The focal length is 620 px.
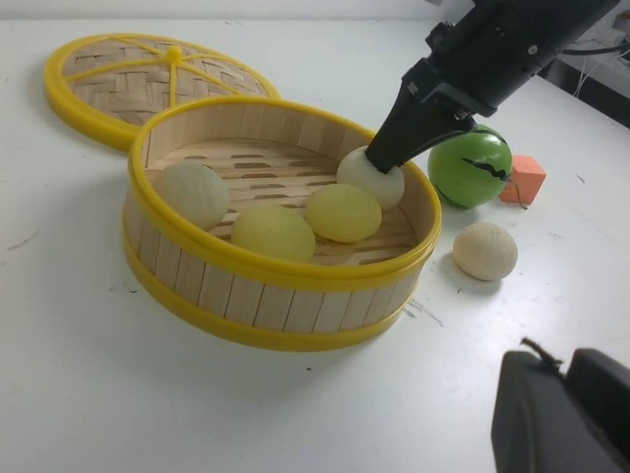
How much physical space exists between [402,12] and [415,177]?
2.225 ft

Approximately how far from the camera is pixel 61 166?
1.573 feet

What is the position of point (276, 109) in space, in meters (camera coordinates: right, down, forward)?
(-0.033, -0.107, 0.517)

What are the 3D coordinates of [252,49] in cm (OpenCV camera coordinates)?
(-7.9, -23.6, 78.2)

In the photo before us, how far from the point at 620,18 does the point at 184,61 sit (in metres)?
1.313

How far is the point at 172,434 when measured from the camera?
32.1cm

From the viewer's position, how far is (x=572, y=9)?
361 millimetres

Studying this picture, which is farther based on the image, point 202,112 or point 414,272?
point 202,112

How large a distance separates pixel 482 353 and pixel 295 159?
220mm

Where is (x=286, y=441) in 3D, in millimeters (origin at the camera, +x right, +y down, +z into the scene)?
(-15, 111, 334)

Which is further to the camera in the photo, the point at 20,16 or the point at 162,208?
the point at 20,16

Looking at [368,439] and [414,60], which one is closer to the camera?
[368,439]

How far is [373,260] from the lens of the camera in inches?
17.13

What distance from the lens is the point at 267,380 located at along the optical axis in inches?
14.36

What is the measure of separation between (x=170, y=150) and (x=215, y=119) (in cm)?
4.8

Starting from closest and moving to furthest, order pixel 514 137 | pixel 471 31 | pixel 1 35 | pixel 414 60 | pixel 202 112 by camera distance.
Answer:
pixel 471 31
pixel 202 112
pixel 1 35
pixel 514 137
pixel 414 60

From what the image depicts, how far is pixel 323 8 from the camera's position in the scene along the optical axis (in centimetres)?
94.2

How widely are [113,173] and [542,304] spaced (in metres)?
0.358

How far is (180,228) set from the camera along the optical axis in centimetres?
35.7

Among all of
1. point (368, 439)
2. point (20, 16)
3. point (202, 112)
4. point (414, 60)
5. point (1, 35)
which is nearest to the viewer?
point (368, 439)

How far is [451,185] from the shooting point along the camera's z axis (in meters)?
0.559

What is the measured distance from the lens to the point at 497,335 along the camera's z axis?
1.490 ft

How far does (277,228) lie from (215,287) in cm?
5.5
